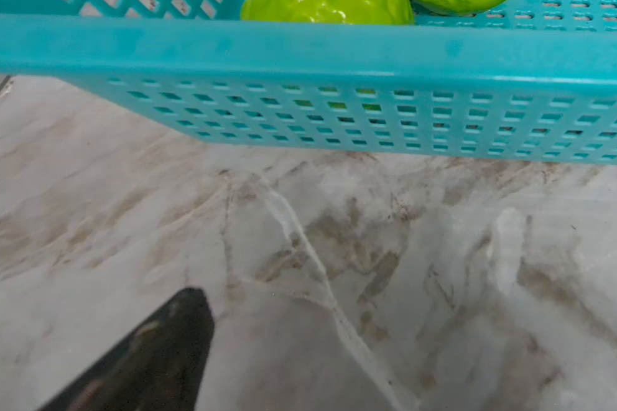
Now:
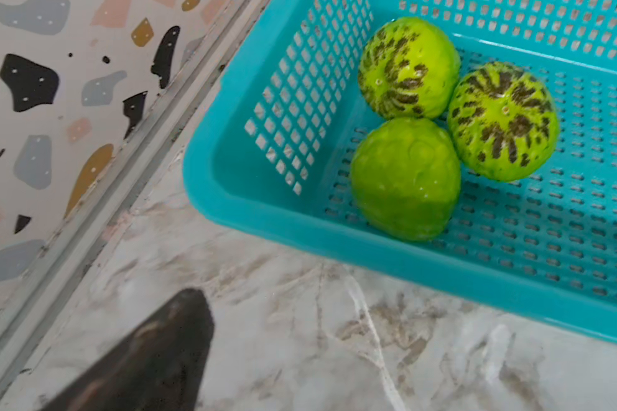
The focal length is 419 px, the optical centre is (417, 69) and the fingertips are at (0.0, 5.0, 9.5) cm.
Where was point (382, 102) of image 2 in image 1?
out of view
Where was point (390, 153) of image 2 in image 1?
out of view
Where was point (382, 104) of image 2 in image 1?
out of view
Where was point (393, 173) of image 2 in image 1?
out of view
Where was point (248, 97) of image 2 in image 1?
out of view
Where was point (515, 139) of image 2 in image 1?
out of view
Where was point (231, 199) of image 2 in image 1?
out of view
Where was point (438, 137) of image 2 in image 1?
out of view
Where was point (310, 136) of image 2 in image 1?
[184, 8]
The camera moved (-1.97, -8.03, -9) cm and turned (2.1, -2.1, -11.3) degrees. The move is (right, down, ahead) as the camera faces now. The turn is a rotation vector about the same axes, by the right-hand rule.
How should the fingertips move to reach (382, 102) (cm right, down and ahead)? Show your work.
Same point in image 1: out of view, so can't triangulate
Estimated depth ≈ 29.1 cm
Right of the camera ≈ -2.5 cm
Down from the camera ≈ 2.1 cm
From the fingertips = (right, down, depth) − fingertips = (-2.5, 2.1, 29.1) − (0.0, 5.0, 9.5) = (-2.5, -2.9, 19.6) cm
If I closed now, would that point be between the fingertips? no
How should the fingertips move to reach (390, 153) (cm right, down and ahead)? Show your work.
Same point in image 1: out of view, so can't triangulate
Estimated depth ≈ 24.4 cm
Right of the camera ≈ -1.5 cm
Down from the camera ≈ 4.6 cm
From the fingertips = (right, down, depth) − fingertips = (-1.5, 4.6, 24.4) − (0.0, 5.0, 9.5) = (-1.5, -0.4, 14.9) cm
If I closed now, would that point be between the fingertips? no
